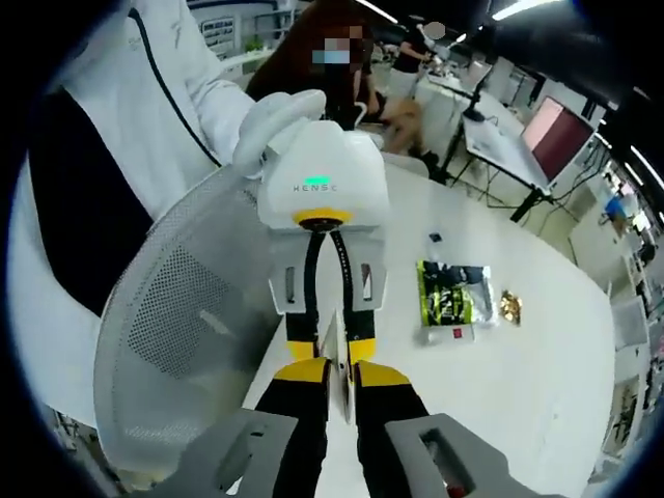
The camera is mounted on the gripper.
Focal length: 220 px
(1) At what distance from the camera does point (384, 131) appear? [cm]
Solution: 135.8 centimeters
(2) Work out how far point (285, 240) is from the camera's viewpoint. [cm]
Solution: 15.4 centimeters
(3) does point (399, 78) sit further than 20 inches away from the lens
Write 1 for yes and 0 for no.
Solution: 1
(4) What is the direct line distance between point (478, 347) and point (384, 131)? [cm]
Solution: 150.0 centimeters
